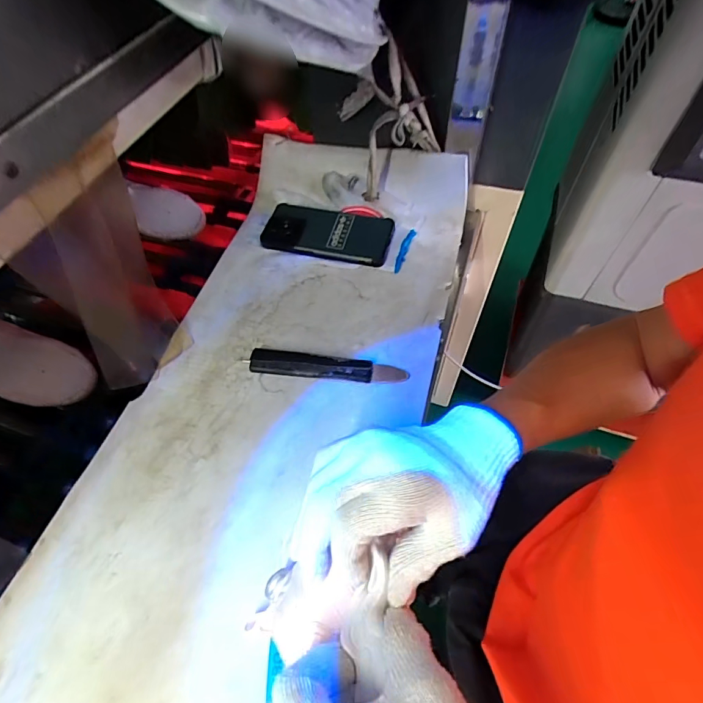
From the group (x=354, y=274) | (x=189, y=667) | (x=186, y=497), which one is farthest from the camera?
(x=354, y=274)

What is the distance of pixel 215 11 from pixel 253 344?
0.296m

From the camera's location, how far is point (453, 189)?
0.531 metres

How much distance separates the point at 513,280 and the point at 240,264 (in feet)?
3.498

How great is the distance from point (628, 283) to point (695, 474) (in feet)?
1.927

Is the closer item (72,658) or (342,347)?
(72,658)

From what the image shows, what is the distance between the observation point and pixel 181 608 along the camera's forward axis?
0.342 metres

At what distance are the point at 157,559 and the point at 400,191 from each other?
0.493 m

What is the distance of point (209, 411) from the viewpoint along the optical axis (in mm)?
429

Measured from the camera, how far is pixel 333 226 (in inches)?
21.58

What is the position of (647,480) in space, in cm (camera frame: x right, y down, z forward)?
(20.5, 8.9, 28.8)

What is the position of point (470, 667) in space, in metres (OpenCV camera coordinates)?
(0.122, 0.323, 0.426)

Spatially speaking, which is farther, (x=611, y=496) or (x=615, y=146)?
(x=615, y=146)

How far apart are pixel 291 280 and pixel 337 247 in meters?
0.074

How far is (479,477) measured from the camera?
28.3cm

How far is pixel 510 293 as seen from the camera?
1413 mm

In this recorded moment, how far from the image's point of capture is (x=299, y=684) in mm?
221

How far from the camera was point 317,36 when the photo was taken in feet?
1.005

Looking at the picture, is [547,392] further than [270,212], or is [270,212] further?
[270,212]

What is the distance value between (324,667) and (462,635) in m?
0.276

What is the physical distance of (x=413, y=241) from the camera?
54.6 cm

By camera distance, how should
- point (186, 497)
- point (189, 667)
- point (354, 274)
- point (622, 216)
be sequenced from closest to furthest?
point (189, 667)
point (186, 497)
point (354, 274)
point (622, 216)

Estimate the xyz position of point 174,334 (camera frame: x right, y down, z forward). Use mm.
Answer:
(-202, -20, 473)
